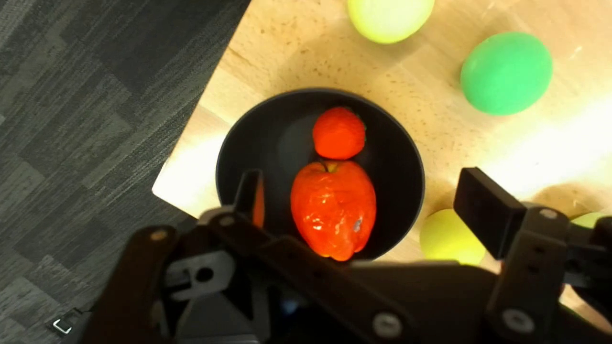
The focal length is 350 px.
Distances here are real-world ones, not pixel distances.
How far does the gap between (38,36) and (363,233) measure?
4.645 feet

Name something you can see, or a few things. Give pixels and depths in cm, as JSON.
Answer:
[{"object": "glossy red pepper", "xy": [333, 209], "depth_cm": 28.9}]

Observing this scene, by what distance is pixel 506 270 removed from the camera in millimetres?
82

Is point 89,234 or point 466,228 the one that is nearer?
point 466,228

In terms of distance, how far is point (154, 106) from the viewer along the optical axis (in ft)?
4.168

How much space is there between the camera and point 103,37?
1.177 meters

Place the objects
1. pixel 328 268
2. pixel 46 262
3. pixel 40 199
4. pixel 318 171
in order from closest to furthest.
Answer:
pixel 328 268 → pixel 318 171 → pixel 40 199 → pixel 46 262

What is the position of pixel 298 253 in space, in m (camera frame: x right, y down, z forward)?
(-0.002, 0.020, 0.090)

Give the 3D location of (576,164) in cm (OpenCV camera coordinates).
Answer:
(24.6, -0.9, 32.1)

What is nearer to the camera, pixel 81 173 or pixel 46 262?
pixel 81 173

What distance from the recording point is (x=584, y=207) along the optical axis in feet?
1.114

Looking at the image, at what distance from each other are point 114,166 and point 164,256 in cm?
150.0

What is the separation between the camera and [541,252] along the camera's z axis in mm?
89

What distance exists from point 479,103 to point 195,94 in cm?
112.8

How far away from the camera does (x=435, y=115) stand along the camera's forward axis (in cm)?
31.4

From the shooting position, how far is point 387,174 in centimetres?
31.9

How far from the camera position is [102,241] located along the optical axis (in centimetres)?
159.3

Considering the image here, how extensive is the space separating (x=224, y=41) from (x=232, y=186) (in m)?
0.964
